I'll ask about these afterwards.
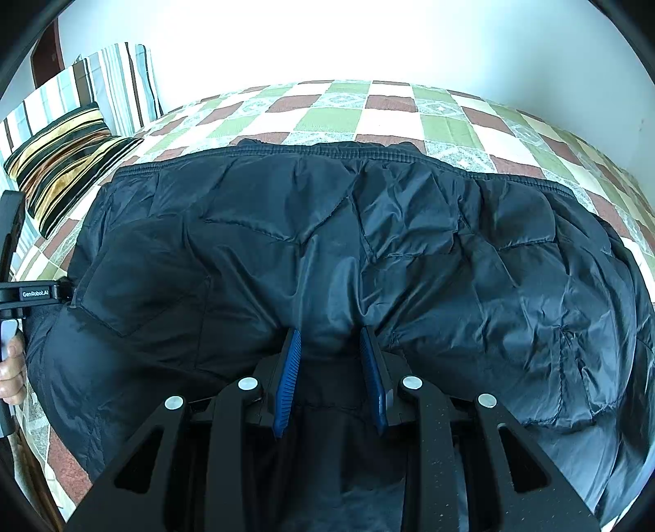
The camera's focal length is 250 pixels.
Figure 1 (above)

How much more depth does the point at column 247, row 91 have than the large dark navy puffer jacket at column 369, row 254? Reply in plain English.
The extra depth of the point at column 247, row 91 over the large dark navy puffer jacket at column 369, row 254 is 450 mm.
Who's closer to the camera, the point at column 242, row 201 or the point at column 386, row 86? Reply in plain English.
Checking the point at column 242, row 201 against the point at column 386, row 86, the one with less depth is the point at column 242, row 201.
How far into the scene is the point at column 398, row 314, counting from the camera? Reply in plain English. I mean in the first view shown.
The distance from the camera to the point at column 398, row 314 is 113 mm.
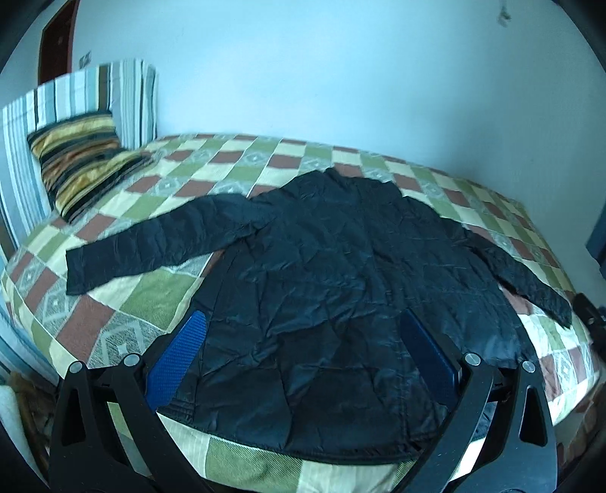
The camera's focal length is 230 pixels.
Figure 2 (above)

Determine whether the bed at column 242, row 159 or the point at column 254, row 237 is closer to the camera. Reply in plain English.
The nearer to the camera, of the bed at column 242, row 159 and the point at column 254, row 237, is the point at column 254, row 237.
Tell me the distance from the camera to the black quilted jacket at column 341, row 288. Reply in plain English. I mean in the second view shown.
The scene depth at the black quilted jacket at column 341, row 288 is 317 mm.
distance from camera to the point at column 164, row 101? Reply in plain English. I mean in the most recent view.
Seen from the camera, the point at column 164, row 101 lies at a depth of 843 mm.
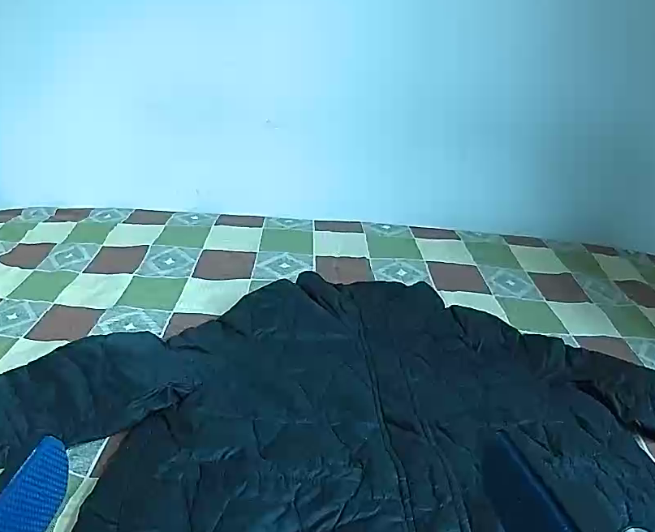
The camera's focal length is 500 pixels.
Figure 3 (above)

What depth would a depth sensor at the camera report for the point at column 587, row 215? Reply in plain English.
In camera coordinates, the point at column 587, row 215 has a depth of 1057 mm.
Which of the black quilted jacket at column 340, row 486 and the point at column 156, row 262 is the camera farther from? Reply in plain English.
Given the black quilted jacket at column 340, row 486 and the point at column 156, row 262, the farther one from the lens is the point at column 156, row 262.
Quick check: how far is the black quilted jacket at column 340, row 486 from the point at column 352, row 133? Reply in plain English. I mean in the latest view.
The real-world distance between the black quilted jacket at column 340, row 486 and the point at column 352, row 133 is approximately 785 mm.
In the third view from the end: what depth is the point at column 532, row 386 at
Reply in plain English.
From the lens, the point at column 532, row 386 is about 86 mm away.
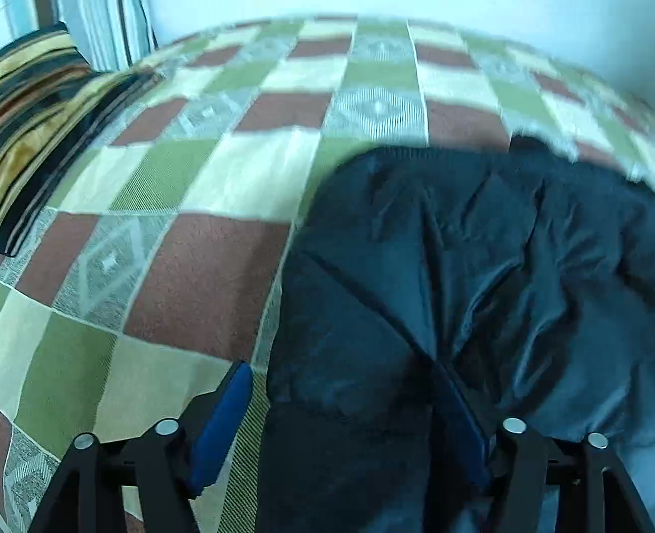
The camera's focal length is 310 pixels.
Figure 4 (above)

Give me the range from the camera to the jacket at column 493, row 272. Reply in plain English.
The distance between the lens and the jacket at column 493, row 272 is 127 mm.
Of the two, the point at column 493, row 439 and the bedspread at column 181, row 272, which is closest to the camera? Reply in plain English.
Of the point at column 493, row 439 and the bedspread at column 181, row 272, the lower depth value goes to the point at column 493, row 439.
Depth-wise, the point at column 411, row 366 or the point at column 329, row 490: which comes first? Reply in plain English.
Comparing how far the point at column 411, row 366 and the point at column 329, row 490 are from the camera, the nearer is the point at column 329, row 490.
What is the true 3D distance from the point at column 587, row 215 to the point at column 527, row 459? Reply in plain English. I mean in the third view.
The segment joining the point at column 587, row 215 and the point at column 527, row 459 has a length of 1129 mm.
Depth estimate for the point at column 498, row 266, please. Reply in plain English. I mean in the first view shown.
In camera coordinates, the point at column 498, row 266 has a depth of 111 mm.
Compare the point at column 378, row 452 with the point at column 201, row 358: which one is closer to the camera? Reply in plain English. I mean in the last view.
Between the point at column 201, row 358 and the point at column 378, row 452, the nearer to the camera turns out to be the point at column 378, row 452.
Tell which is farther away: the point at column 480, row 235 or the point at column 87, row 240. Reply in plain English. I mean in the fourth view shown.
Of the point at column 480, row 235 and the point at column 87, row 240, the camera is farther from the point at column 87, row 240.
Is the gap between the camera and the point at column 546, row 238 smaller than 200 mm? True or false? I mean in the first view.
True
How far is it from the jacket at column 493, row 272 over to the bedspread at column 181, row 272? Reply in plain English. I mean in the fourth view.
The distance separating the jacket at column 493, row 272 and the bedspread at column 181, row 272 is roughly 192 mm.
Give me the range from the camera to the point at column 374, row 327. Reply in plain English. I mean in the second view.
The point at column 374, row 327 appears at a camera distance of 269 mm.
